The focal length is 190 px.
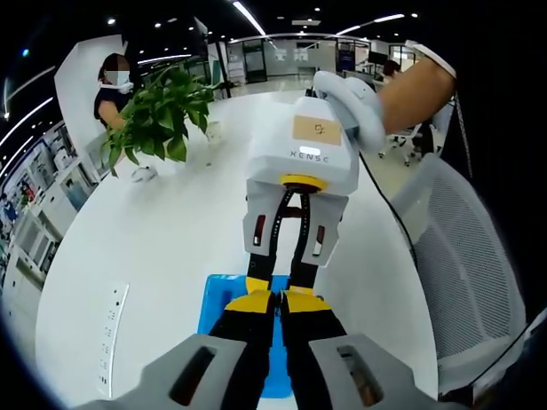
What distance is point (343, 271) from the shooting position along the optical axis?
0.284m

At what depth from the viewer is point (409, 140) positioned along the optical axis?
6.666ft

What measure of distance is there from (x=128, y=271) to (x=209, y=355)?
0.413 metres

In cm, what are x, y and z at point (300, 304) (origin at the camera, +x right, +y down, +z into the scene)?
(1.4, 5.2, 8.8)

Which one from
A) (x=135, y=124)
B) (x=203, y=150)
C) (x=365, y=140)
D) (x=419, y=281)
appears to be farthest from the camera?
(x=203, y=150)

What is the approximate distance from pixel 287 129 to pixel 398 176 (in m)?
1.991

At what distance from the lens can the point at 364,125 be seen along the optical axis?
92mm

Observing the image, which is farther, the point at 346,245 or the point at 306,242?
the point at 346,245

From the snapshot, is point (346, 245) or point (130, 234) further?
point (130, 234)

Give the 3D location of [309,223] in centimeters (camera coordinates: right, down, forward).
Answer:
(3.0, 1.5, 15.4)

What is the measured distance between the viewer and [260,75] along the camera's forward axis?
4.900 metres

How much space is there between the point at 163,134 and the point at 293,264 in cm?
49.0

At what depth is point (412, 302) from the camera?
21.5 centimetres

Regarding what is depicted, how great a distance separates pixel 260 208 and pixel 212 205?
1.016 feet

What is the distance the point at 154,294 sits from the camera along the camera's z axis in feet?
0.902

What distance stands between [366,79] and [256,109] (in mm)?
4604

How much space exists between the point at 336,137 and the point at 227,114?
1.101 m

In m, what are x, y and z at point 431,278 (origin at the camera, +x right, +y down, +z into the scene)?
(0.317, 0.147, 0.256)

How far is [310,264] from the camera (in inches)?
6.05

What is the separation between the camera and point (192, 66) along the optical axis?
4.098 m

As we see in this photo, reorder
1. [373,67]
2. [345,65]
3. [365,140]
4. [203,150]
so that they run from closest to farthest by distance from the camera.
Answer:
[365,140] < [203,150] < [373,67] < [345,65]

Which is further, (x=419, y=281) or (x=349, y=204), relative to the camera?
(x=349, y=204)

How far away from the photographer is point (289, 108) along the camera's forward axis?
0.317ft
